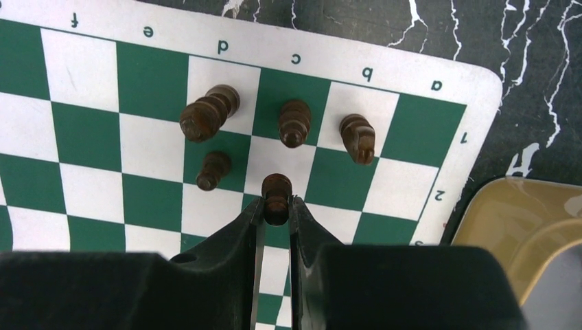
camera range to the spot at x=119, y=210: 19 cm.
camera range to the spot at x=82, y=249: 20 cm.
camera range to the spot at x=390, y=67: 15 cm.
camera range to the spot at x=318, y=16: 14 cm.
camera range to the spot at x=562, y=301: 21 cm.
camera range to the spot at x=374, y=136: 13 cm.
